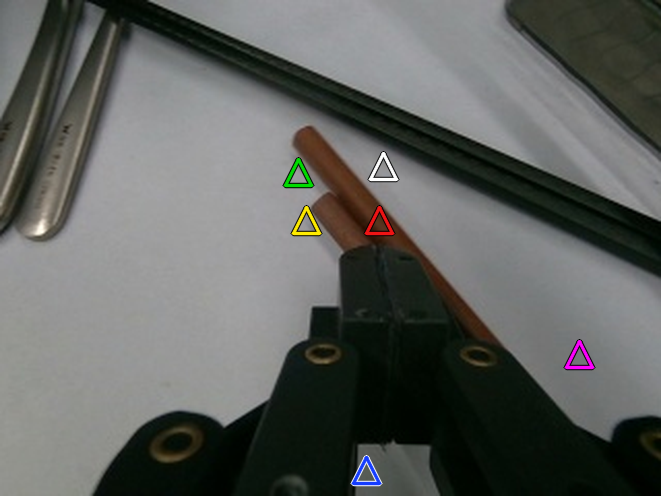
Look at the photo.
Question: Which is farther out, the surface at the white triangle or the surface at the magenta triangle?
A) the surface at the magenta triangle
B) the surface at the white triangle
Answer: B) the surface at the white triangle

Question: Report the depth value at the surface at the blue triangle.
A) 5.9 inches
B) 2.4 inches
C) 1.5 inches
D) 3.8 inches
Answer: D) 3.8 inches

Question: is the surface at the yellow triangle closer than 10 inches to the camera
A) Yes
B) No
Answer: A) Yes

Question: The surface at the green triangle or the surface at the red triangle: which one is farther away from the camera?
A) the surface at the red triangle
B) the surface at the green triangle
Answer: B) the surface at the green triangle

